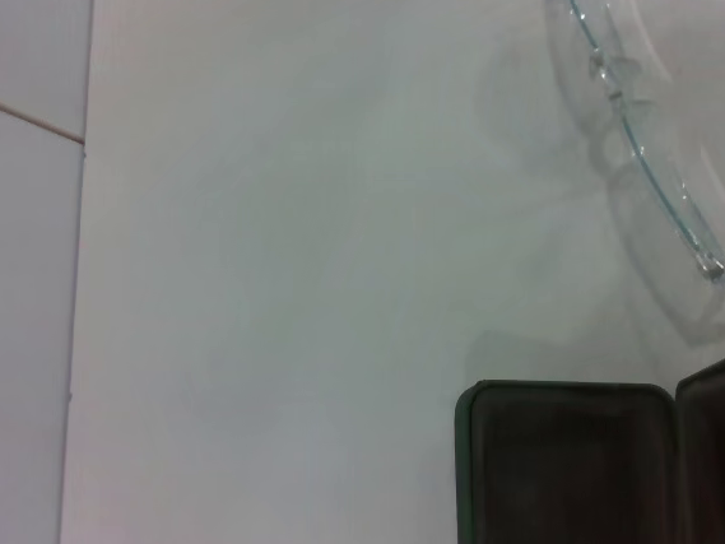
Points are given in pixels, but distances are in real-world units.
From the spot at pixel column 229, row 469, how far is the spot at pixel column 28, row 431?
11.6 centimetres
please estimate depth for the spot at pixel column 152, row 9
45.1 centimetres
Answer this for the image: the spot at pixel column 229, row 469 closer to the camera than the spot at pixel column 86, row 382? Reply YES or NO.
YES
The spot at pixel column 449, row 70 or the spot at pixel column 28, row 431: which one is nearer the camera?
the spot at pixel column 449, row 70
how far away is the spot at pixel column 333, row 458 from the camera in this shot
31.3 centimetres
